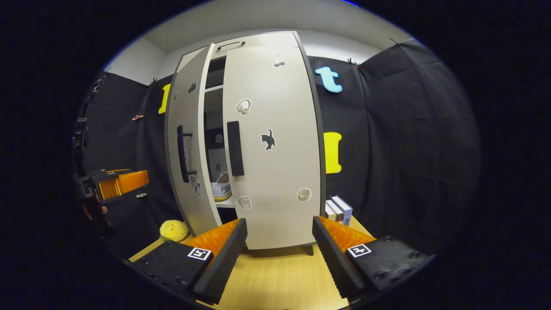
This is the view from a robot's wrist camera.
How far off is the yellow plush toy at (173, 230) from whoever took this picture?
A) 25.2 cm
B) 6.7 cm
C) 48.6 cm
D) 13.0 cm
C
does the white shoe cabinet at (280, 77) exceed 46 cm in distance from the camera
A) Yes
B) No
B
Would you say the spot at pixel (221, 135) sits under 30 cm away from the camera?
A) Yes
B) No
B
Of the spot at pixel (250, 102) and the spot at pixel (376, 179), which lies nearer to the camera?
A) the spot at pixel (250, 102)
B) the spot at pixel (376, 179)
A
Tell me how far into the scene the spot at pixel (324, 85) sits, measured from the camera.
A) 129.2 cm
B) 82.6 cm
B
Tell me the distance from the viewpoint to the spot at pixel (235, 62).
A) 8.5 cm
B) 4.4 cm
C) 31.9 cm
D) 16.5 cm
C
